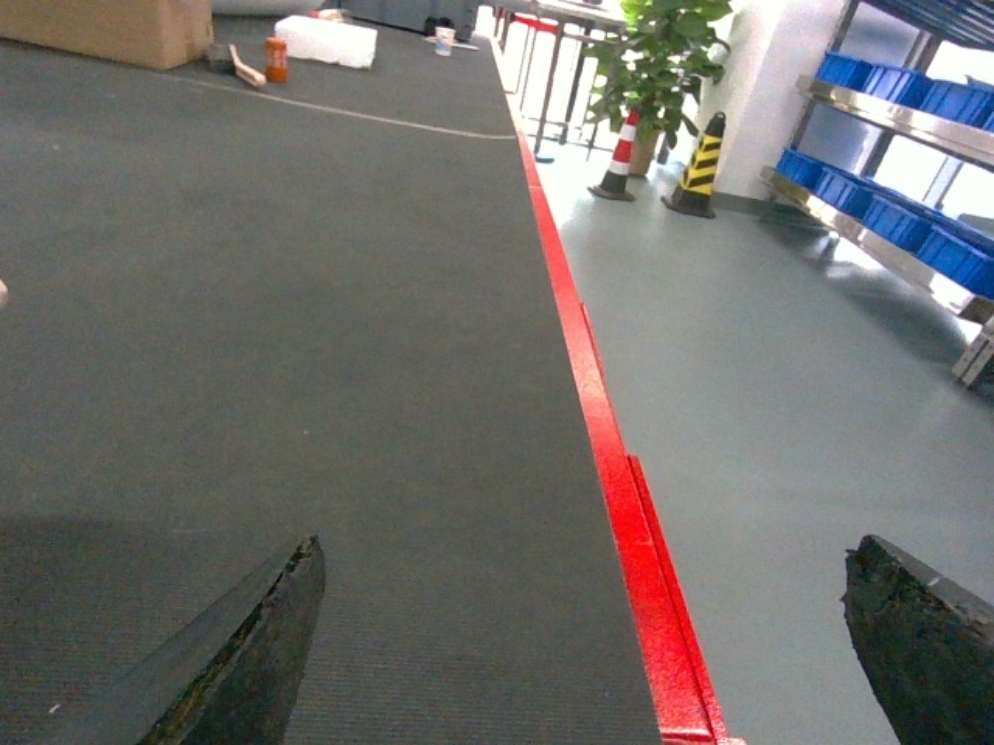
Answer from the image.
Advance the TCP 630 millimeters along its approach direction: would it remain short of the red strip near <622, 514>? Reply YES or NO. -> NO
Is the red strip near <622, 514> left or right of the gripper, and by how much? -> right by 68 millimeters
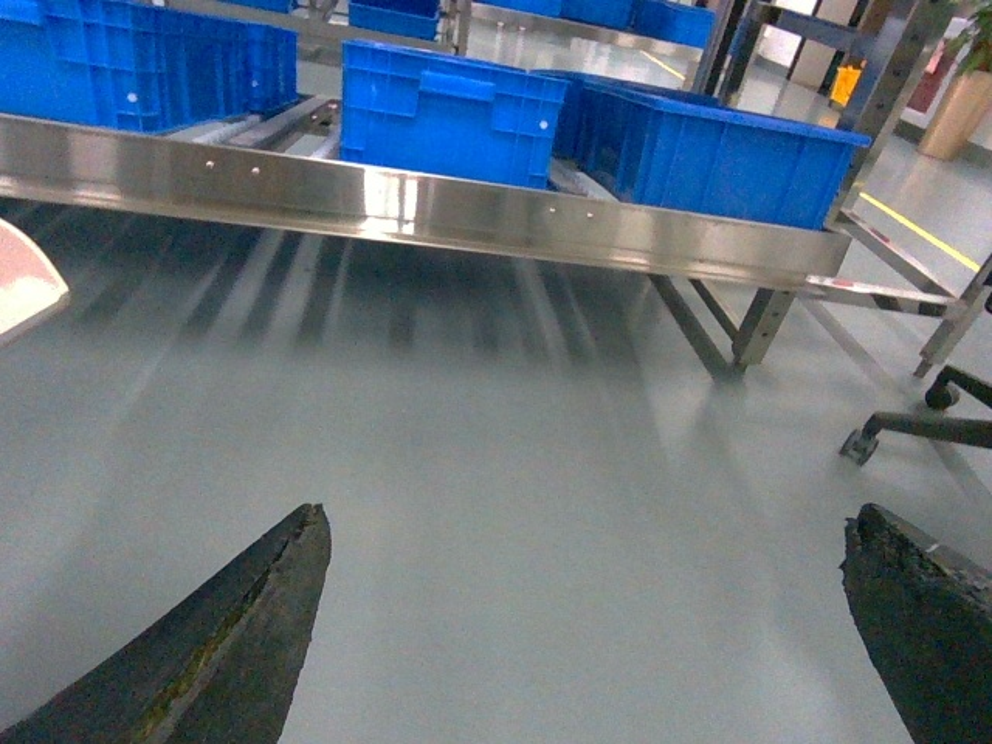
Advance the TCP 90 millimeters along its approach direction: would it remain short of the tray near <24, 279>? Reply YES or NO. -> YES
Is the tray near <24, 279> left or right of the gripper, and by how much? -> left by 234 millimeters
